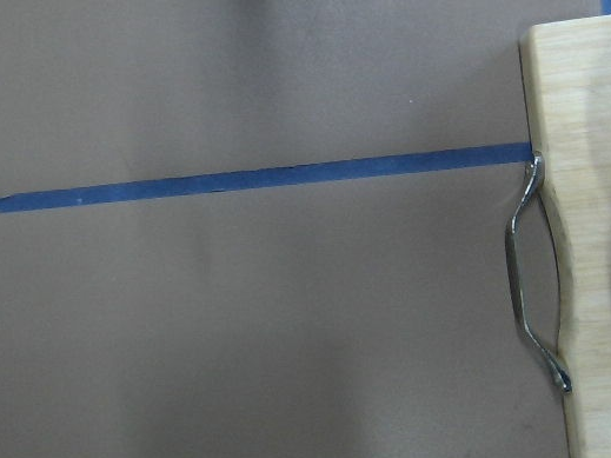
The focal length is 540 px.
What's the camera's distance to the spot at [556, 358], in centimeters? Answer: 27.5
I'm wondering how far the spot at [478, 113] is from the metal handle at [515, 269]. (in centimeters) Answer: 8.2
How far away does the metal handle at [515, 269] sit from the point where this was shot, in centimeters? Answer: 28.3
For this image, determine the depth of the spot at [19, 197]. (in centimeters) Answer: 29.7
